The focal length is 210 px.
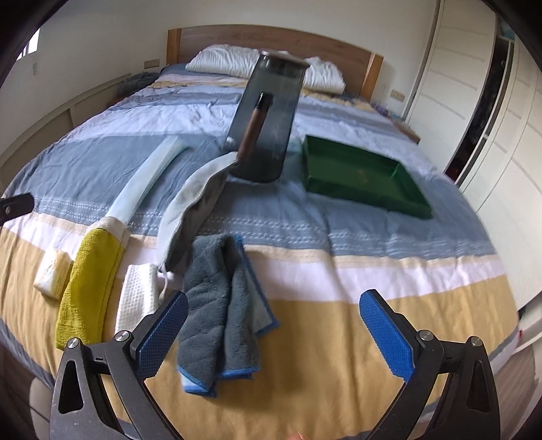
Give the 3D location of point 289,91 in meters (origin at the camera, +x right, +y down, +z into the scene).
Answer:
(0.024, -0.229, 0.281)

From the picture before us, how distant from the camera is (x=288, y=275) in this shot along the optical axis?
0.266 m

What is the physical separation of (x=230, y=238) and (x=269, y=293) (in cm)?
8.6

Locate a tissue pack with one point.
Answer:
(53, 271)

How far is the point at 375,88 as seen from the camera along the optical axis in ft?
4.520

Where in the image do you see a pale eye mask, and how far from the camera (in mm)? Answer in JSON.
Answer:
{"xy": [193, 206], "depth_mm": 273}

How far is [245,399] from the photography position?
165 mm

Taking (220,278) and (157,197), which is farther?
(157,197)

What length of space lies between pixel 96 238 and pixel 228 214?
201mm

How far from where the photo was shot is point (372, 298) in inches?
3.83

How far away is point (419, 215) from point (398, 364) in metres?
0.434

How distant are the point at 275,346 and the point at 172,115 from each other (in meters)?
0.740

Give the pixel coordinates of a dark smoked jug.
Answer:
(268,118)

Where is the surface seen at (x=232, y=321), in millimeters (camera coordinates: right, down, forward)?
(-39, 80, 182)

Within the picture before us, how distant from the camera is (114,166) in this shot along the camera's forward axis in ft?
1.187

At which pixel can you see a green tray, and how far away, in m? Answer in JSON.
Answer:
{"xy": [362, 176], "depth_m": 0.464}

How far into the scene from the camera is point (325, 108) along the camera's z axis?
81.8cm

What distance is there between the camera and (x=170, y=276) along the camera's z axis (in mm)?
236

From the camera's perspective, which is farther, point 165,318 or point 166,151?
point 166,151

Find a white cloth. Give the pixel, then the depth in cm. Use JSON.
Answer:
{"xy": [137, 293], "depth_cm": 19.3}

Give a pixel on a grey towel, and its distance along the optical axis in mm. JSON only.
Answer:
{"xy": [220, 311], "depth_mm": 187}

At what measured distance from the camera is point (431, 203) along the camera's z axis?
448 millimetres

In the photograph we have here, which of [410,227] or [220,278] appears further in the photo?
[410,227]
